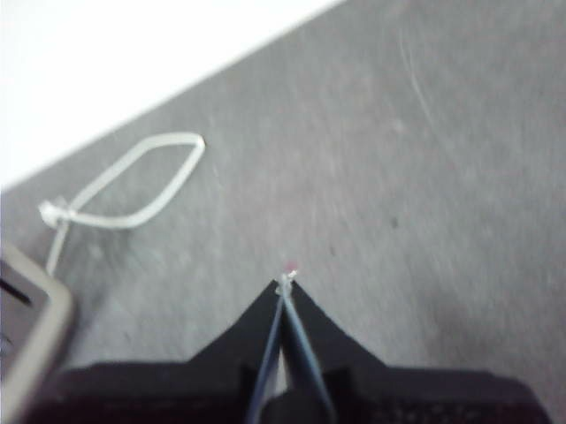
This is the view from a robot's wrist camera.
Give me the range from the camera to the toaster located at [32, 326].
Answer: approximately 33.5 centimeters
depth check: the spot at pixel [397, 49] vs the spot at pixel [14, 193], which is farther
Answer: the spot at pixel [14, 193]
Guess how far the spot at pixel [417, 329] is from the lens.
Answer: approximately 24.2 centimeters
Is the camera more than 19 centimeters away from the spot at pixel [358, 314]?
Answer: yes
What's the depth to the spot at pixel [17, 175]?
Answer: approximately 80.7 centimeters
What's the distance from my viewpoint to the spot at pixel [423, 145]?
Answer: approximately 35.0 centimeters
